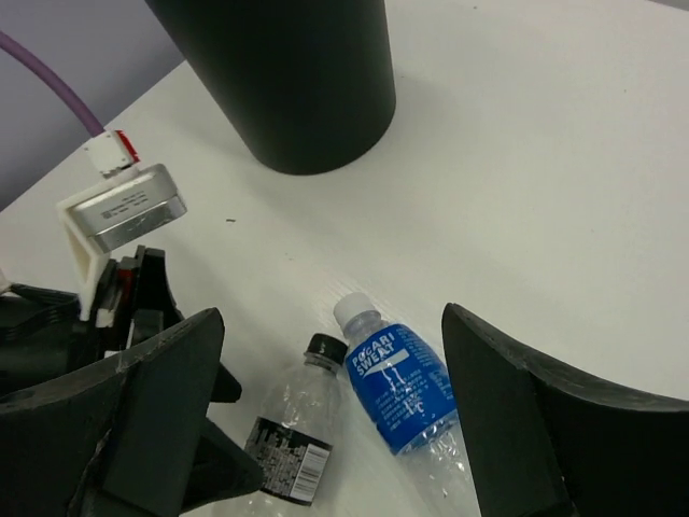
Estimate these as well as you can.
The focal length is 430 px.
the bottle located at (293, 438) left/right from fingers: 3 centimetres left
gripper approach offset of the tall black plastic bin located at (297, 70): 24 centimetres
claw tip to the blue label distance: 14 centimetres
required lateral move for the tall black plastic bin: left
